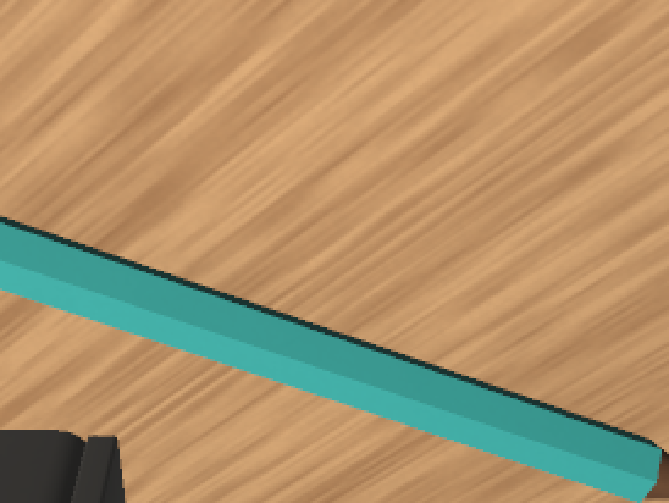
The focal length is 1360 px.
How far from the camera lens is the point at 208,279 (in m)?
0.137

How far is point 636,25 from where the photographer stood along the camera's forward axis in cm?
11.6

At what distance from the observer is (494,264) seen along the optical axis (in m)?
0.133

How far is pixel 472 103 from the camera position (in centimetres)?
12.2

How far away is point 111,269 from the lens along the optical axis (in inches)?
5.19

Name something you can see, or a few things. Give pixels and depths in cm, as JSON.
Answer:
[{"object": "pencil", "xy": [157, 306], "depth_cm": 13.2}]

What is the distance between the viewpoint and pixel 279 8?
0.118 m

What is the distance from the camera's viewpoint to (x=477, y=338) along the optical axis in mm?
139

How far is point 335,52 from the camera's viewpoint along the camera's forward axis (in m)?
0.120
